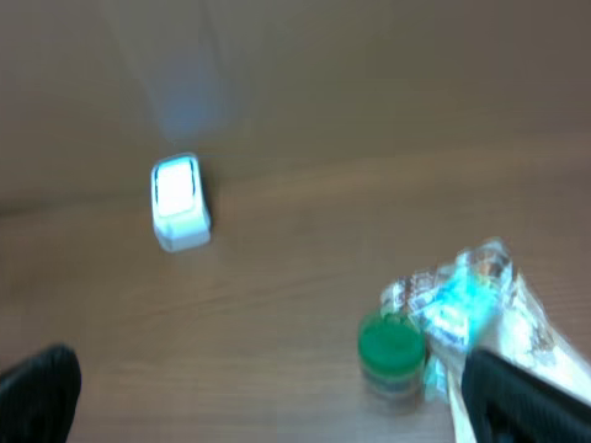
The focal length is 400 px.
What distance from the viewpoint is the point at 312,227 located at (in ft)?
2.125

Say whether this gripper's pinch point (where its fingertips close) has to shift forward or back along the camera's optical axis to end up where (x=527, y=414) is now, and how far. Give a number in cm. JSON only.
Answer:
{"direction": "back", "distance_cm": 2.1}

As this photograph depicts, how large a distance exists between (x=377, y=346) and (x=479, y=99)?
0.455 m

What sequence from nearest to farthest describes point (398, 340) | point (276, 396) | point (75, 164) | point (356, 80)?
point (398, 340), point (276, 396), point (356, 80), point (75, 164)

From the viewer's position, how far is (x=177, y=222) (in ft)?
2.176

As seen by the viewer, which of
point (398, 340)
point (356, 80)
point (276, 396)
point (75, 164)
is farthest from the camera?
point (75, 164)

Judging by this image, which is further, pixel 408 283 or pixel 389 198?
pixel 389 198

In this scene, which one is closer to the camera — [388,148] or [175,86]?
[175,86]

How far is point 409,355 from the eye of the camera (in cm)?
38.5

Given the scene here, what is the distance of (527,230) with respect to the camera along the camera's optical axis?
1.827ft

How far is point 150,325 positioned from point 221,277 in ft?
0.406

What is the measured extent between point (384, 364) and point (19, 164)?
32.22 inches

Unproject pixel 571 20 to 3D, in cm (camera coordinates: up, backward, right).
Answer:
(27.5, -56.1, 37.7)

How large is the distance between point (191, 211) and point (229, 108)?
18.7 cm

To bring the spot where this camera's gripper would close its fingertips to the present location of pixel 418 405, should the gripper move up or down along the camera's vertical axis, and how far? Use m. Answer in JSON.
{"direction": "down", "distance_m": 0.160}

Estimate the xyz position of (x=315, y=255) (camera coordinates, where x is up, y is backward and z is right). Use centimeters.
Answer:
(-5.1, -60.3, 3.0)

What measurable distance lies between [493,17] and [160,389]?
0.670m

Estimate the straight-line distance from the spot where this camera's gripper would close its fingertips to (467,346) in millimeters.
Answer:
350

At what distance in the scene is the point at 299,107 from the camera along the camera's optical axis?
0.670 meters

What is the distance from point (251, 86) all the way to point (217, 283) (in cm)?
32.2

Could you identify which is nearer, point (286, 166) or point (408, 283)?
point (408, 283)

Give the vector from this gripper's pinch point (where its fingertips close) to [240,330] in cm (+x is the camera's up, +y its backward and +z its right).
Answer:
(-11.3, -44.5, -6.9)

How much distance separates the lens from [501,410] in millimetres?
81

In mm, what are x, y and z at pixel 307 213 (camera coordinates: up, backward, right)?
(14, -673, 19)

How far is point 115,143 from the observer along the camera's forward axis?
0.742 meters

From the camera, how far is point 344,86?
64.1 centimetres

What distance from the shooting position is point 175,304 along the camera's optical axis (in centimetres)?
59.4
